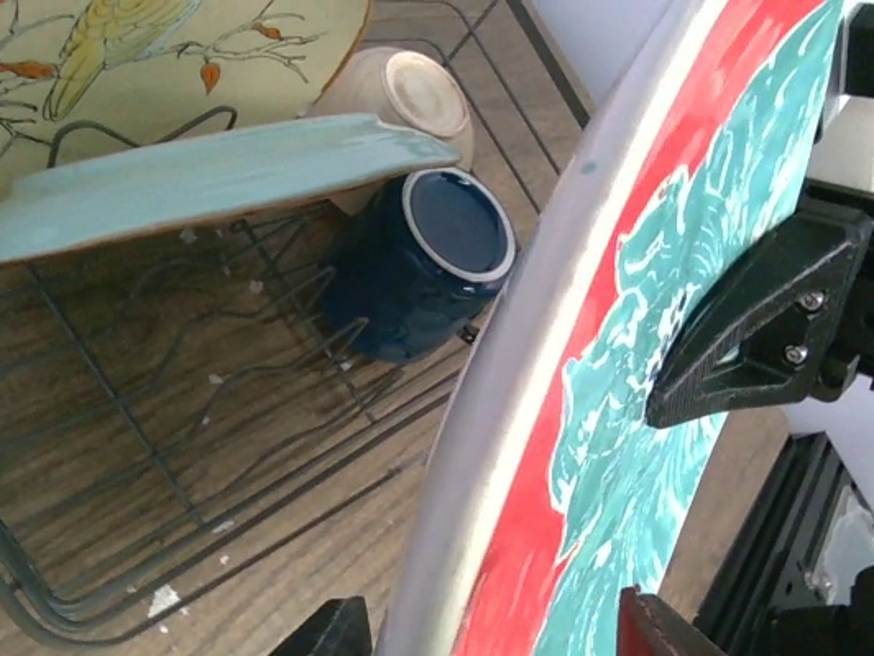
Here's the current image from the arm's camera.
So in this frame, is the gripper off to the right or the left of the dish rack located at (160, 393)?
right

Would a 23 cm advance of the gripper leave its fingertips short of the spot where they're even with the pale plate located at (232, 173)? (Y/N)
N

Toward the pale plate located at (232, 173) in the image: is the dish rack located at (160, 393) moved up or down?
up

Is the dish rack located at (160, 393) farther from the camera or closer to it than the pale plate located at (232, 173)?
farther

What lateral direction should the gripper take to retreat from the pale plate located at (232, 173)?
right

